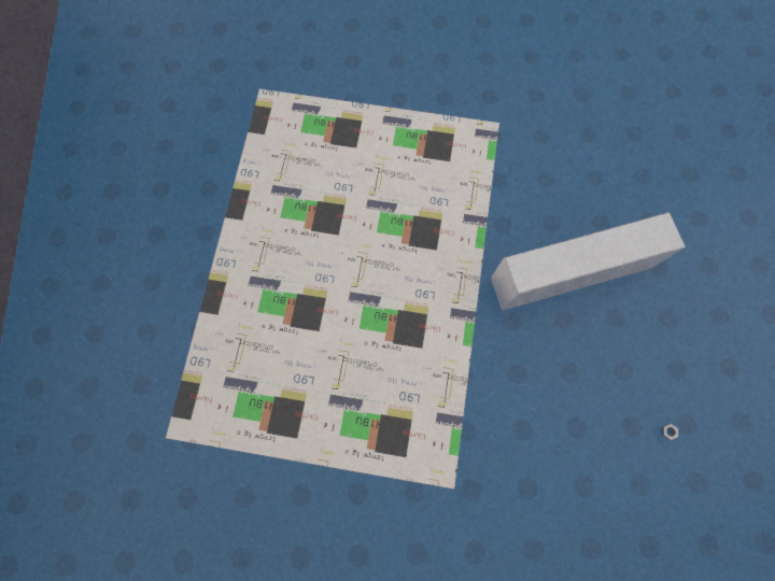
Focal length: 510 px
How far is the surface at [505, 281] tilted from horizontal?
90°
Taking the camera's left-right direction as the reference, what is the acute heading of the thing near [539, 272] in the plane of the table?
16°
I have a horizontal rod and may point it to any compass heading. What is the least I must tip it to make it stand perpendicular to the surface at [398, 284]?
90°
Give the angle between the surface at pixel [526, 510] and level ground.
0°
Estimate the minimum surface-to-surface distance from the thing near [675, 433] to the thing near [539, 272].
11.2 centimeters
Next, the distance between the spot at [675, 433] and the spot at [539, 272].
15.3 centimeters
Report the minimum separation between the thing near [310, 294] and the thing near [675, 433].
14.2 centimeters
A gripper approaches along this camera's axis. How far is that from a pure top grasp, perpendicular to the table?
15°
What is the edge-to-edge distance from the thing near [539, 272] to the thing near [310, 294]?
0.8 centimeters
